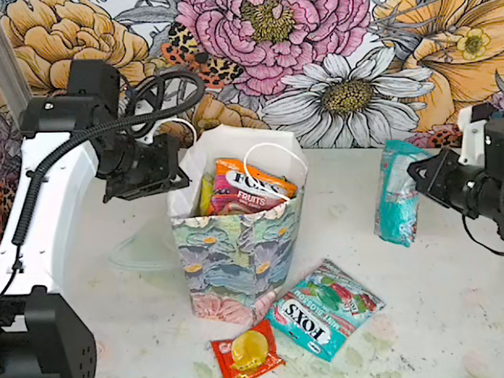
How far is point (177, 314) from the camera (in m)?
0.997
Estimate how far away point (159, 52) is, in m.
1.091
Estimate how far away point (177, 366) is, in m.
0.946
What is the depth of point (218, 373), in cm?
92.8
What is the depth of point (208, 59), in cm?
110.6
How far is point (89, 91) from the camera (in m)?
0.684
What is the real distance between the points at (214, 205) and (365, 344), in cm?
33.4
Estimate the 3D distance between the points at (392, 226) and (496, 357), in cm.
28.6
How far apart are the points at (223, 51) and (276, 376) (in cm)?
58.5
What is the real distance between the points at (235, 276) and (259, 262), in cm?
5.5
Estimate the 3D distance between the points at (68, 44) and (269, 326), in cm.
62.4
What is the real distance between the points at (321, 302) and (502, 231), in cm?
39.1
